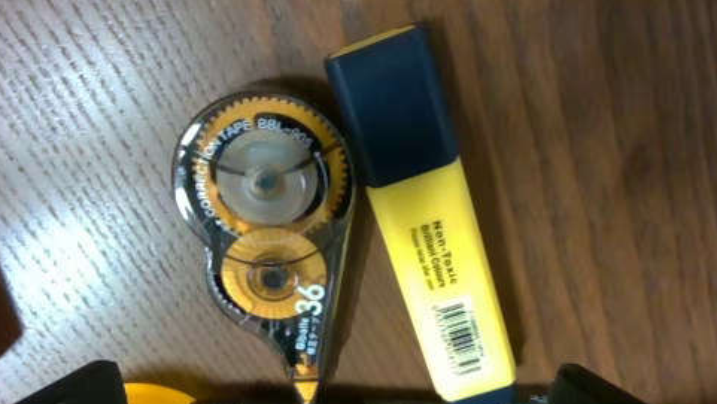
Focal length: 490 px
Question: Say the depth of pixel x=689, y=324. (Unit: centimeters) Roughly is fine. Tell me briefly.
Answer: Pixel x=689, y=324 has a depth from the camera of 16cm.

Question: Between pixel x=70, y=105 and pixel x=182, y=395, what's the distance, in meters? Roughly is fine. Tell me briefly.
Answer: The estimated distance from pixel x=182, y=395 to pixel x=70, y=105 is 0.10m.

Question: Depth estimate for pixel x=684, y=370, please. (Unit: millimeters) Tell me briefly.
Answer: The camera sees pixel x=684, y=370 at a depth of 167mm.

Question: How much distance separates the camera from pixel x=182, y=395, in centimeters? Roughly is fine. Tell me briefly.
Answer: Pixel x=182, y=395 appears at a camera distance of 16cm.

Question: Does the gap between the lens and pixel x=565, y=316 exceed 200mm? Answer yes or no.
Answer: No

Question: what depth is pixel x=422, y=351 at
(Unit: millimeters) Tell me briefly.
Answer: Along the camera's viewing axis, pixel x=422, y=351 is 158mm out.

